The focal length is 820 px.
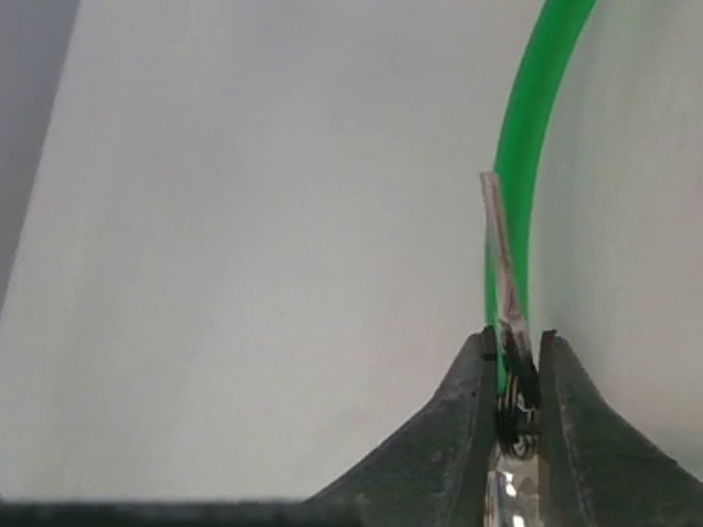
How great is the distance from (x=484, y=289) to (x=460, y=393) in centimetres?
15.4

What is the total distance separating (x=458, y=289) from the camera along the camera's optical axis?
273 millimetres

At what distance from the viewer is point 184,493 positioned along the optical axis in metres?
0.400

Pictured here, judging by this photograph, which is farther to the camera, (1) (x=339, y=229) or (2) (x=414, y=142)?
(1) (x=339, y=229)

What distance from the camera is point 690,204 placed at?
20.9 cm

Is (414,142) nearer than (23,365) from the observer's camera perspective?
Yes

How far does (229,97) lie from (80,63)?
0.493 feet

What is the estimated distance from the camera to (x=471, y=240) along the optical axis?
269 millimetres

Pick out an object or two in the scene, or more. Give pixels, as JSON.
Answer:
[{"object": "slim silver key", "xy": [501, 246]}]

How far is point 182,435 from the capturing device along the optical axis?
403 millimetres

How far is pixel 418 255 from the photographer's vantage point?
0.287 metres

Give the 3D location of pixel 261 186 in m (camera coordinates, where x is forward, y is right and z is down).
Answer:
(0.358, -0.036, -0.033)

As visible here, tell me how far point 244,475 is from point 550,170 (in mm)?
198

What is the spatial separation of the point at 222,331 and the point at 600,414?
11.51 inches

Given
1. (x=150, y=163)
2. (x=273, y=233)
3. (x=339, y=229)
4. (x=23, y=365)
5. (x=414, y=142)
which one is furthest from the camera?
(x=23, y=365)

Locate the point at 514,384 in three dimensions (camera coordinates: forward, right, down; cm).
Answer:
(11.7, 2.4, 1.8)

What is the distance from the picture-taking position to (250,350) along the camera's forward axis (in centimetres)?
36.3

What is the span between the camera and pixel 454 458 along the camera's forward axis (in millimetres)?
89
